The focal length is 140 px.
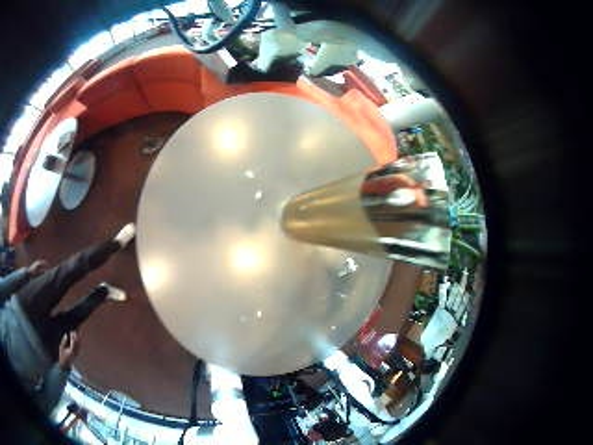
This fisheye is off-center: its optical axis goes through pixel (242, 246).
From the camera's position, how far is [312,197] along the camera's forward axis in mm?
176

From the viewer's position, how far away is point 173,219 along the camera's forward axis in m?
0.244

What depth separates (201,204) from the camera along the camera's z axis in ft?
0.819

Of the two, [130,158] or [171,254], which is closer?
[171,254]

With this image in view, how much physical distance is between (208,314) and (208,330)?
48 mm

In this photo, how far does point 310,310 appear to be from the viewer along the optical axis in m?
0.332

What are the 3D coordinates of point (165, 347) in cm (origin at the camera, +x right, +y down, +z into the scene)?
(-73.1, 98.6, 105.9)

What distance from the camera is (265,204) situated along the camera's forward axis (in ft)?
0.894

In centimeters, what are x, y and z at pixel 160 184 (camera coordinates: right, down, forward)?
(-15.5, -12.1, 23.0)

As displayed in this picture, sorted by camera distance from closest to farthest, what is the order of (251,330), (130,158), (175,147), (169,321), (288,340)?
(175,147)
(169,321)
(251,330)
(288,340)
(130,158)

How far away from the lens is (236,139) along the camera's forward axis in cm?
24.4

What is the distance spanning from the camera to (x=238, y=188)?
0.258 m

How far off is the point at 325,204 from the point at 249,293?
0.226m

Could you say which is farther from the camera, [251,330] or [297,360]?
[297,360]

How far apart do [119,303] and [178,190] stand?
134.8cm

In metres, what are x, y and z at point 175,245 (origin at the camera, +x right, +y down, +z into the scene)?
(-0.125, -0.003, 0.250)

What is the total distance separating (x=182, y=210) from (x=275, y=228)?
0.615 feet

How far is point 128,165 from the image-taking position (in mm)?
844

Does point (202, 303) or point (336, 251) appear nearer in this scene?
point (202, 303)

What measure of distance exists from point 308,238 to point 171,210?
0.816 feet

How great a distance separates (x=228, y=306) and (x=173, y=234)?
0.189 metres

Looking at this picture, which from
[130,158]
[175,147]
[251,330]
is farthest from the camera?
[130,158]

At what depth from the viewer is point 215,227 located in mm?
260
